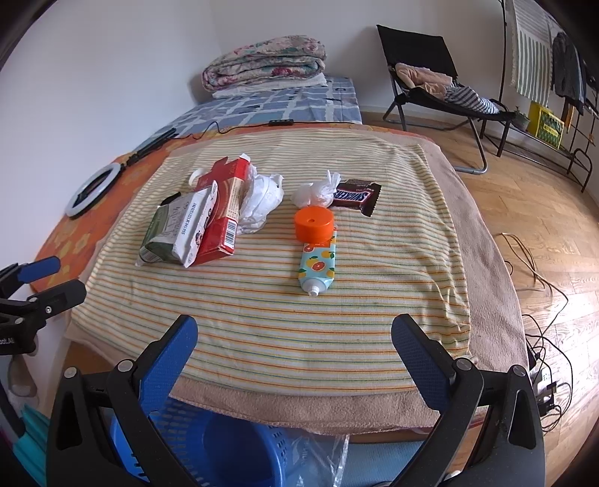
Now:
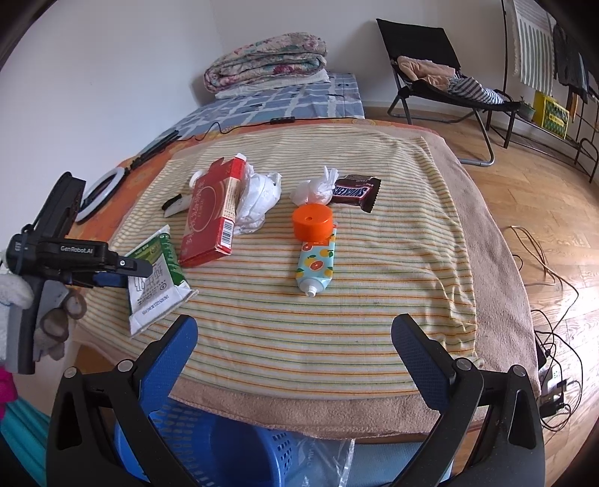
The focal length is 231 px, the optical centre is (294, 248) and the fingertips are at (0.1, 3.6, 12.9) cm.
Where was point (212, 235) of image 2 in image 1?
[215, 235]
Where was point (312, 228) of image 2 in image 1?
[314, 229]
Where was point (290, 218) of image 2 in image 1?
[292, 220]
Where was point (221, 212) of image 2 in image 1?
[224, 212]
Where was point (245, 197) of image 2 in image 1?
[249, 198]
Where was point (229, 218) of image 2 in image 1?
[232, 219]
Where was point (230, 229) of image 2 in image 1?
[233, 229]
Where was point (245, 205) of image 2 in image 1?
[248, 206]
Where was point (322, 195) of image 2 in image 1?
[323, 198]
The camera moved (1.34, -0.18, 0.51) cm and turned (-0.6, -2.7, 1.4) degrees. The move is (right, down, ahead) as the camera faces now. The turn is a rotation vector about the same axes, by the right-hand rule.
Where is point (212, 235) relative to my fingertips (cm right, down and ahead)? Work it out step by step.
Match in image 1: (215, 235)
Lens distortion: small
Without the rotation = (215, 235) rotated by (0.6, 2.7, -1.4) degrees = (227, 235)
Disparity in x = 227 − 212 = 15 px
Pixels from centre = 227 − 294 = -67 px
Depth = (focal length × move right − pixels from centre × move ahead) / disparity = (231 × 1.34 − (-67) × 0.51) / 15 = (309.54 − (-34.17)) / 15 = 343.71 / 15 = 22.9 cm
Right of the camera ≈ -8.5 cm
Down from the camera ≈ -1.4 cm
Offset = (right, down, depth) − fingertips = (-8.5, -1.4, 22.9) − (0.1, 3.6, 12.9) = (-8.6, -5.0, 10.0) cm
Between the fingers? no
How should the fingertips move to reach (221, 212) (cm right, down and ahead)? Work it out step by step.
Match in image 1: (224, 212)
Lens distortion: small
Without the rotation = (224, 212) rotated by (0.6, 2.7, -1.4) degrees = (235, 212)
Disparity in x = 235 − 221 = 14 px
Pixels from centre = 235 − 294 = -59 px
Depth = (focal length × move right − pixels from centre × move ahead) / disparity = (231 × 1.34 − (-59) × 0.51) / 14 = (309.54 − (-30.09)) / 14 = 339.63 / 14 = 24.3 cm
Right of the camera ≈ -8.1 cm
Down from the camera ≈ -4.0 cm
Offset = (right, down, depth) − fingertips = (-8.1, -4.0, 24.3) − (0.1, 3.6, 12.9) = (-8.2, -7.6, 11.4) cm
Between the fingers? no
